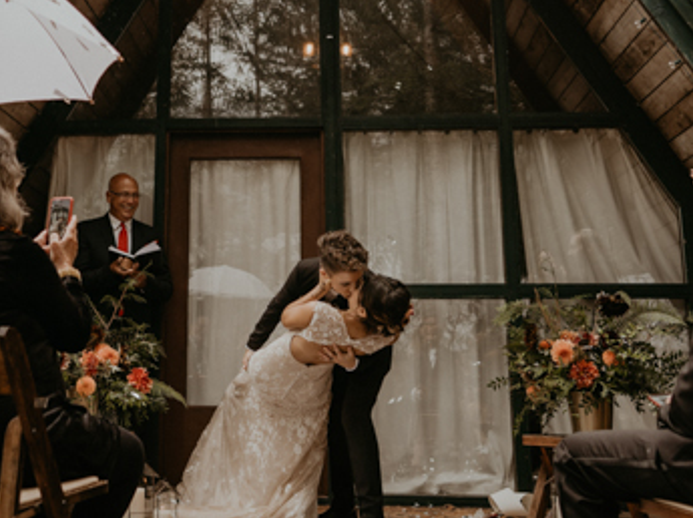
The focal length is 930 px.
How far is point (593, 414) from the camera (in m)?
5.133
